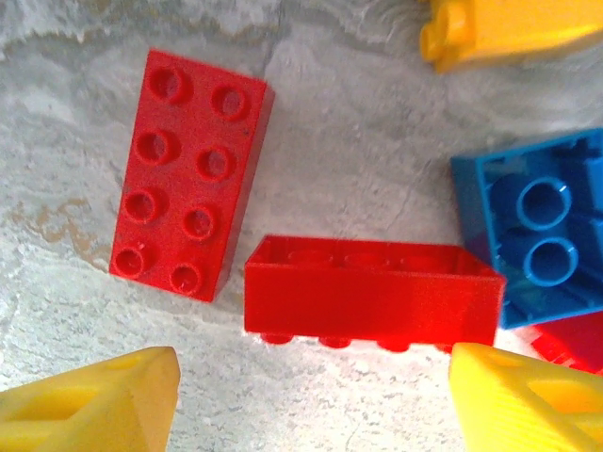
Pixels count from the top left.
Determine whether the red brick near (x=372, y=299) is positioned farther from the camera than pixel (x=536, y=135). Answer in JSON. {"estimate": false}
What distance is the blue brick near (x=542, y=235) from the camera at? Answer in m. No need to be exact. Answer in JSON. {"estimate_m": 0.10}
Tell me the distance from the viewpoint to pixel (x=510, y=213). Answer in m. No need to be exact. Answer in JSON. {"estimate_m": 0.10}
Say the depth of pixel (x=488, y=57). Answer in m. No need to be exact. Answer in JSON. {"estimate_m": 0.09}
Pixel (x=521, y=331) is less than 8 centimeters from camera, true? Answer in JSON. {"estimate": false}
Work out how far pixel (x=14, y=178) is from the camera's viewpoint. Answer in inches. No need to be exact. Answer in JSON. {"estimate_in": 5}
